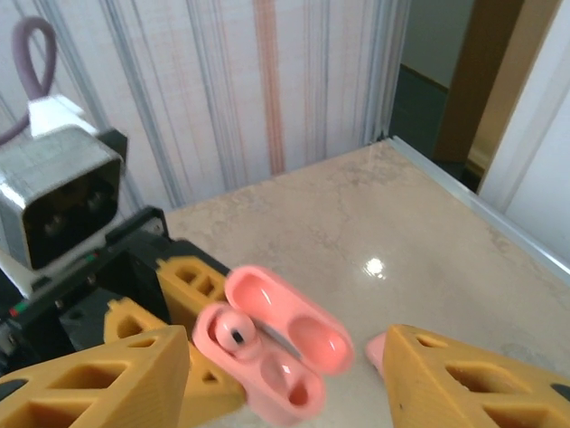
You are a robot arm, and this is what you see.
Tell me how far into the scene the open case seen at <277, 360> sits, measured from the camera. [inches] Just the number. 5.7
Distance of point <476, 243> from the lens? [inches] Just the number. 22.0
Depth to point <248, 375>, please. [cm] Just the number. 13.7
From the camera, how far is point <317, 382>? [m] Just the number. 0.145
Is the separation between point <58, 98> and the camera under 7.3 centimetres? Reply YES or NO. NO
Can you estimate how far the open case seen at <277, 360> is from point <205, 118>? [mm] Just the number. 568
